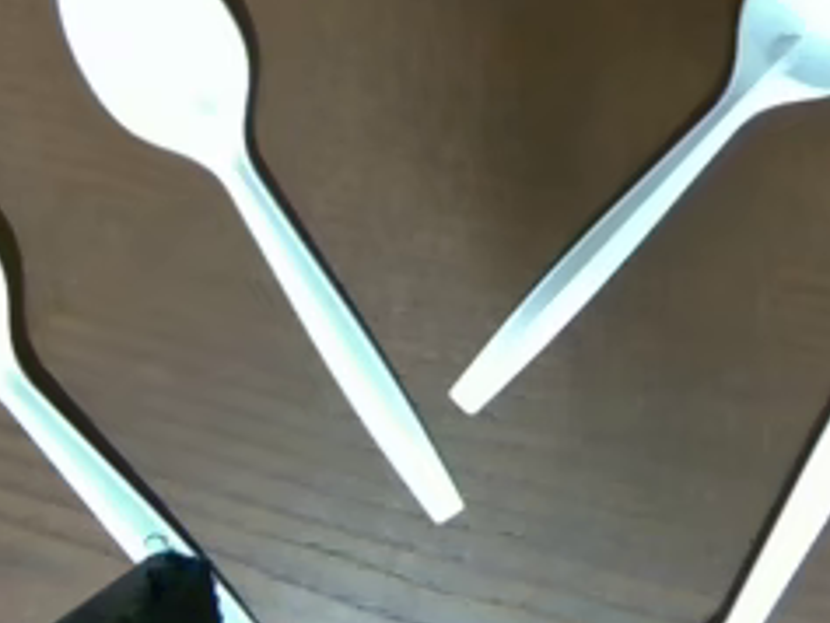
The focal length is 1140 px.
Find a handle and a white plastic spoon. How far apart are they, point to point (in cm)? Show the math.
Handle: at (327, 316), depth ≈ 27.7 cm
White plastic spoon: at (155, 40), depth ≈ 27.4 cm
Gap in the image plane ≈ 7.9 cm
Depth gap = 27.7 − 27.4 = 0.3 cm
Straight-line distance = √(gap in the image plane² + depth gap²) = √(7.9² + 0.3²) = 7.9 cm
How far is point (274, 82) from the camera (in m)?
0.285
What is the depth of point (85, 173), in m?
0.282
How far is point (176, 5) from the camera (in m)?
0.274
